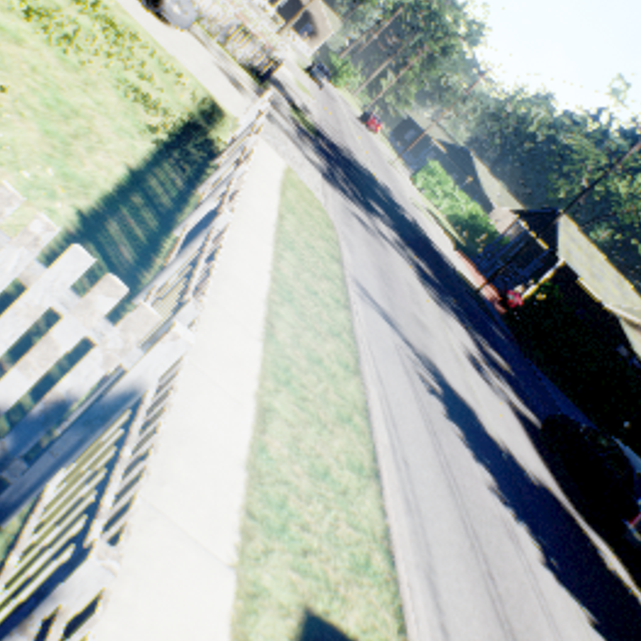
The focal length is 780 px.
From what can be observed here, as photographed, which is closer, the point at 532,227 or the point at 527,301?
the point at 527,301

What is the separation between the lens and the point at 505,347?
30.0m

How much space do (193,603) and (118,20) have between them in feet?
51.3

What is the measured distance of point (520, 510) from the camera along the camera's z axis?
13738 mm

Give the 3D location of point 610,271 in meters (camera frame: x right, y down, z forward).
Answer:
(19.88, -3.45, 51.98)

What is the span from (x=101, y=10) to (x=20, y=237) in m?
14.9

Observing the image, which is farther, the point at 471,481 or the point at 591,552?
the point at 591,552

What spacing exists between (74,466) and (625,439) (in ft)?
132

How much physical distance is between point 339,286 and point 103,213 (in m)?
6.77

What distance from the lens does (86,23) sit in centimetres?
1497

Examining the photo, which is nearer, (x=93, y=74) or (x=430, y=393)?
(x=93, y=74)

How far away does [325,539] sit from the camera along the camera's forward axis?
7.19 m

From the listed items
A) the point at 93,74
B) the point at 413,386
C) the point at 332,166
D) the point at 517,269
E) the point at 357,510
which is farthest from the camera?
the point at 517,269

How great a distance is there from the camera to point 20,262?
4.03 m

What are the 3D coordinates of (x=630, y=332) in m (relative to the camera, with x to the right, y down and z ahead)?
(19.30, 0.62, 47.68)

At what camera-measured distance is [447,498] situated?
36.4ft

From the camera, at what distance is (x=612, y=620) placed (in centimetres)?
1325

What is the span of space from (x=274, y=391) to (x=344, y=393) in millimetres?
2026

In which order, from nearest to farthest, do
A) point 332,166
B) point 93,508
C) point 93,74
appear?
point 93,508, point 93,74, point 332,166

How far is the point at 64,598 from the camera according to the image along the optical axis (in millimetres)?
2940

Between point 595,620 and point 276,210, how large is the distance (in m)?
9.07

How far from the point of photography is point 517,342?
36.1 metres

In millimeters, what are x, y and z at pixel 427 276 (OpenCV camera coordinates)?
(3885, -1661, 27670)
